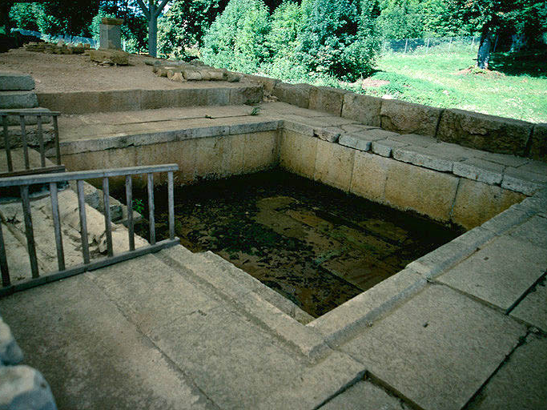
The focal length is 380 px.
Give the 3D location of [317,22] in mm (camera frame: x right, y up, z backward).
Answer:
(2178, 9022, -18990)

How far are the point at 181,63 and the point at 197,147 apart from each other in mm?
5452

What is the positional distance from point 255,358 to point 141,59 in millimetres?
11422

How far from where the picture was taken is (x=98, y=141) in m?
5.29

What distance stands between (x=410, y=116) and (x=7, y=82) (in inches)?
247

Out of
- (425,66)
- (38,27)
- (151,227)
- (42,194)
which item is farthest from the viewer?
(38,27)

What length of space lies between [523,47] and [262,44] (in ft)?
80.5

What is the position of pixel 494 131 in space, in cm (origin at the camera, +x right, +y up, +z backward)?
(354, 118, -618)

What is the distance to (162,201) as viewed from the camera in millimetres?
6280

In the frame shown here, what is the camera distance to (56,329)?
6.86 ft

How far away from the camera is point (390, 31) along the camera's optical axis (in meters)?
43.0

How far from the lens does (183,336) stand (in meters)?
2.14

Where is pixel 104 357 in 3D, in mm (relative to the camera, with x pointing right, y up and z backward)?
(-858, -775, -1937)

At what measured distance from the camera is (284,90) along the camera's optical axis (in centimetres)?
934

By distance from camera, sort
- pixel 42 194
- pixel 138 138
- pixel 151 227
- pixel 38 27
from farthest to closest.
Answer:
pixel 38 27
pixel 138 138
pixel 42 194
pixel 151 227

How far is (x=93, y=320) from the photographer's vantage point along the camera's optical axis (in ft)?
7.18

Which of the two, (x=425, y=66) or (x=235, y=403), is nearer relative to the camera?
(x=235, y=403)

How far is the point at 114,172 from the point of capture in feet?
8.76

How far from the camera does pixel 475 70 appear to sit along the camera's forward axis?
26541mm

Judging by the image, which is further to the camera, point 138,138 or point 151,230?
point 138,138

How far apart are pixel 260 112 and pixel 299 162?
56.6 inches

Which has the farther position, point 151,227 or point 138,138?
point 138,138

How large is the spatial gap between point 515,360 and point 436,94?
21.8 metres
